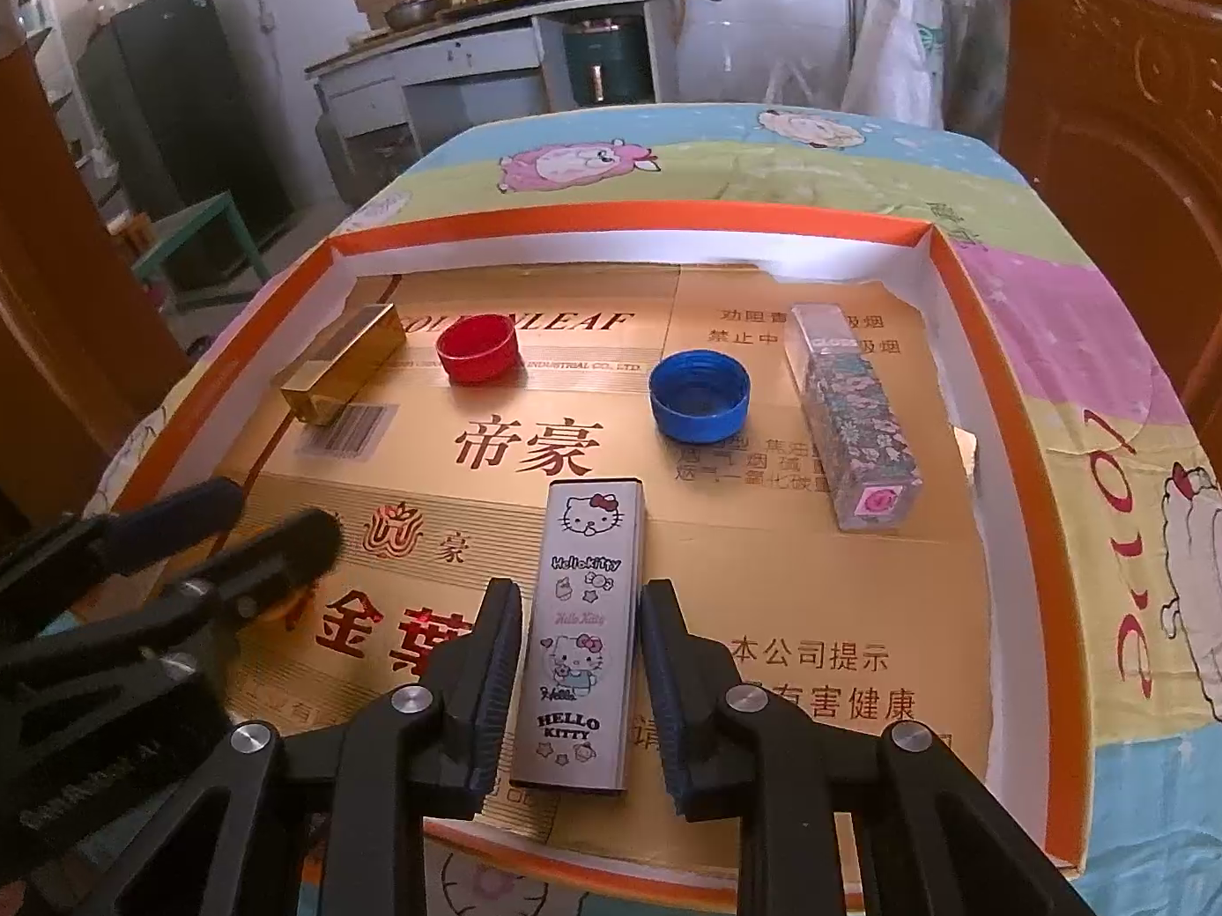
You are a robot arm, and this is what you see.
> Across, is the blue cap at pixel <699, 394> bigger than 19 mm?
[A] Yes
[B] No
A
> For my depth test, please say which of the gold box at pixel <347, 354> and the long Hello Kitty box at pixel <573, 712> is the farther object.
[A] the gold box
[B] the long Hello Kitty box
A
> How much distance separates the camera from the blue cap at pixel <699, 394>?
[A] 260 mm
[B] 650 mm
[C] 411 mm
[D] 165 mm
D
